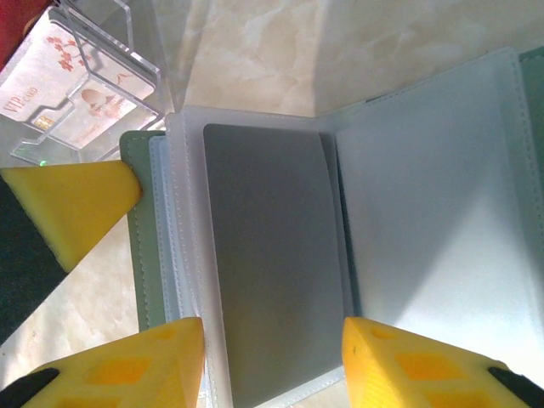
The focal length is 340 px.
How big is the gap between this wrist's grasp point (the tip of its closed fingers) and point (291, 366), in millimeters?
22

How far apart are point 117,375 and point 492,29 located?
141 millimetres

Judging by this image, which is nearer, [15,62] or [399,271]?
[399,271]

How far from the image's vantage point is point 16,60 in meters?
0.17

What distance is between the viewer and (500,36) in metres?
0.10

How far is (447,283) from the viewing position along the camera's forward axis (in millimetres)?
111

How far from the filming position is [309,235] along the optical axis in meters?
0.12

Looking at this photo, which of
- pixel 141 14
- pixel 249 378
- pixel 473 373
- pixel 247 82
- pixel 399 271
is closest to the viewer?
pixel 473 373

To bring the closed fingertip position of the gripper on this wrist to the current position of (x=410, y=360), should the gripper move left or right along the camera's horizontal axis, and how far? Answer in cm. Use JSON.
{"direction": "right", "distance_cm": 2.8}

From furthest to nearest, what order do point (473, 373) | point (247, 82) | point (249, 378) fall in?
point (247, 82) > point (249, 378) > point (473, 373)

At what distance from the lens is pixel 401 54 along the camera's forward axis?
12.1cm

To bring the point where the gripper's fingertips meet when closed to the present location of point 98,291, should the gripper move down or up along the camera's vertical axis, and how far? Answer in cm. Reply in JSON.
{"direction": "down", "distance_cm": 2.4}

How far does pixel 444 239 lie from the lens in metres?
0.11

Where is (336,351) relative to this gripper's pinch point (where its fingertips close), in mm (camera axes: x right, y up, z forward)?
(22, -16, 26)

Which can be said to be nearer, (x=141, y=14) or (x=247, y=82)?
(x=247, y=82)

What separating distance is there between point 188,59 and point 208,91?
0.03 m

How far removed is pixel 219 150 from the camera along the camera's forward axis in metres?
0.10

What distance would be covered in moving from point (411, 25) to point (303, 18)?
4.6 cm

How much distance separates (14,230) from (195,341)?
0.202 feet

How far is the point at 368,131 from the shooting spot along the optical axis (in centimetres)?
12.4

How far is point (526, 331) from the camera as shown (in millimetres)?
100

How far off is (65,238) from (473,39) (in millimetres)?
145

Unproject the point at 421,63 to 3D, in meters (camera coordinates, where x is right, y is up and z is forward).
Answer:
(0.053, 0.051, 0.117)

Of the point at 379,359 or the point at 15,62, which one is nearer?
the point at 379,359

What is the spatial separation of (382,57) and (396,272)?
8.0 cm

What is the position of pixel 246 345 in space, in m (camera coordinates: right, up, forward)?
(-0.007, -0.041, 0.099)

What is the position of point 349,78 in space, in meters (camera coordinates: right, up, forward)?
(0.031, 0.051, 0.132)
